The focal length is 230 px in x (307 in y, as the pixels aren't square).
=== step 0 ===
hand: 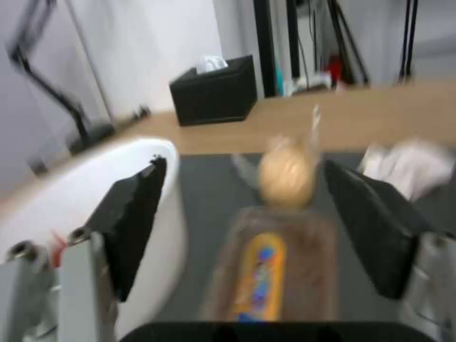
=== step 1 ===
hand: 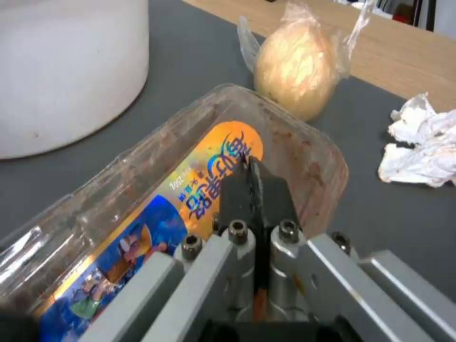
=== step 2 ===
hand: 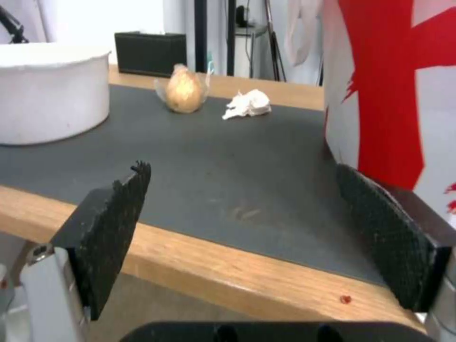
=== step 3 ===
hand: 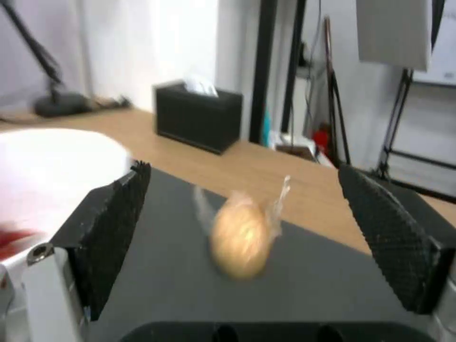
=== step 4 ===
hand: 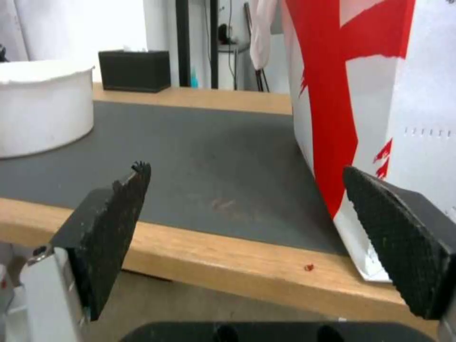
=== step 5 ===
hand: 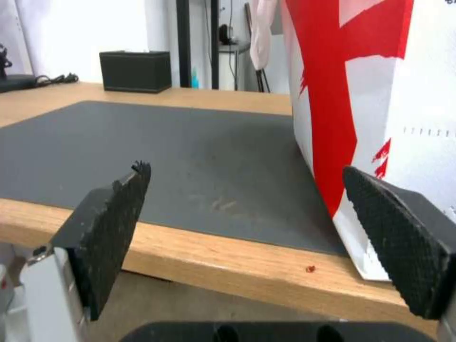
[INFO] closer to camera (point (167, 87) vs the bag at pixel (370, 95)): The bag at pixel (370, 95).
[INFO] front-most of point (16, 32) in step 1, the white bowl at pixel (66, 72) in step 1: Point (16, 32) in step 1.
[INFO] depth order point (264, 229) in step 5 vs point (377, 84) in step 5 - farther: Point (264, 229) in step 5.
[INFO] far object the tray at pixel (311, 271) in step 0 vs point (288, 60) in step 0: Point (288, 60) in step 0.
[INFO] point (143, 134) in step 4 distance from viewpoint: 46cm.
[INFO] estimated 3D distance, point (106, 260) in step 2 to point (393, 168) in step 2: 20cm.
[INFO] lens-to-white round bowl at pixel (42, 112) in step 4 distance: 36cm.
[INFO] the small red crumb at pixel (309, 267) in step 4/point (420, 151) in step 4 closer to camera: Point (420, 151) in step 4.
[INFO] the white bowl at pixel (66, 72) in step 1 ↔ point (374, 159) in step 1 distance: 25cm.
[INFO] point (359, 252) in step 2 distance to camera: 23cm.
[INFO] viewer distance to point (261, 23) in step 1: 36cm.
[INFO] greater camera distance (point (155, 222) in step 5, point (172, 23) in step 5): Point (172, 23) in step 5.
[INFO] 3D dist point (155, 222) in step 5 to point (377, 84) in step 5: 23cm.
